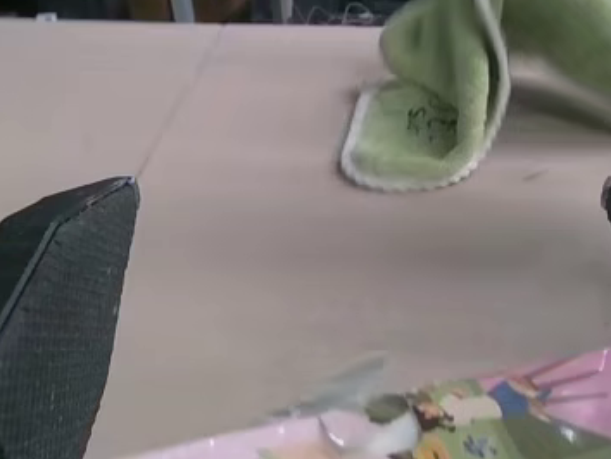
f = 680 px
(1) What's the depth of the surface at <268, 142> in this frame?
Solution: 49.4 cm
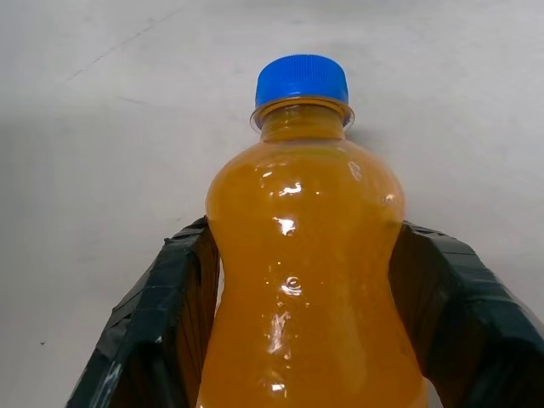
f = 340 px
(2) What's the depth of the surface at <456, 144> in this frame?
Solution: 12.7 cm
